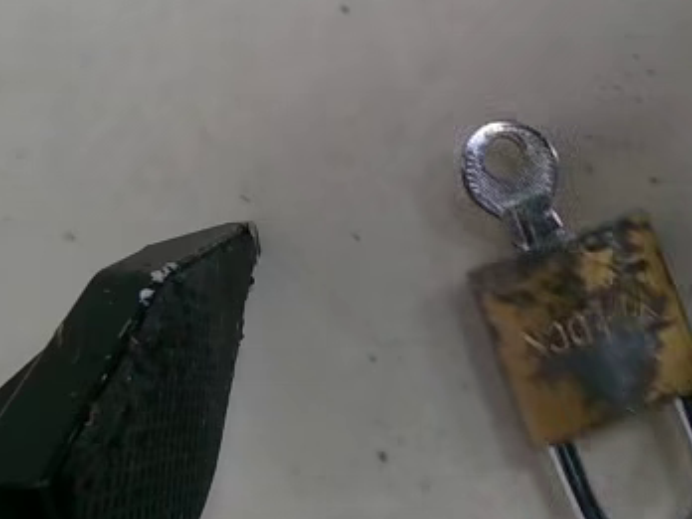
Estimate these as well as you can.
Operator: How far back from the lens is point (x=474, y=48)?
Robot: about 0.105 m
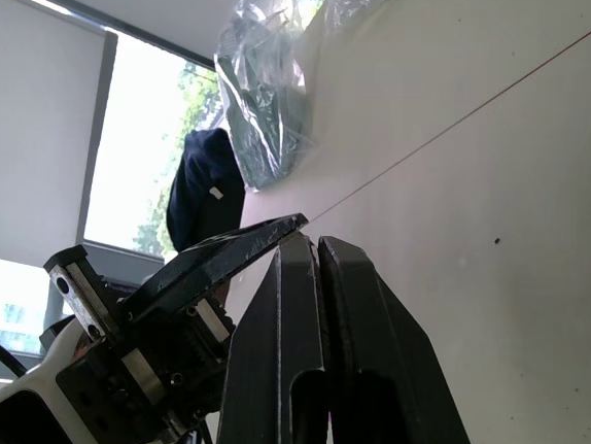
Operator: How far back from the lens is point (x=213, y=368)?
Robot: about 0.144 m
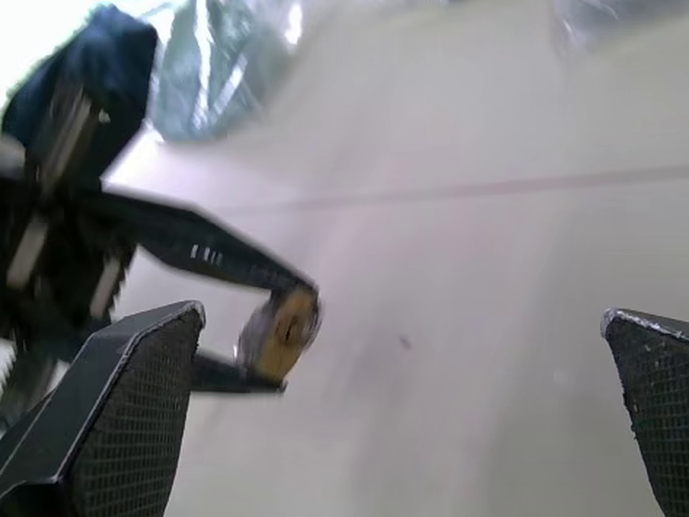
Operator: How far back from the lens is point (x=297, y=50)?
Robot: about 0.511 m
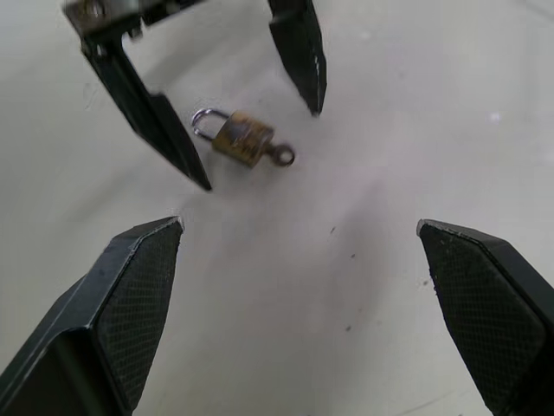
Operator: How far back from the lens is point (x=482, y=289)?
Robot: about 0.071 m
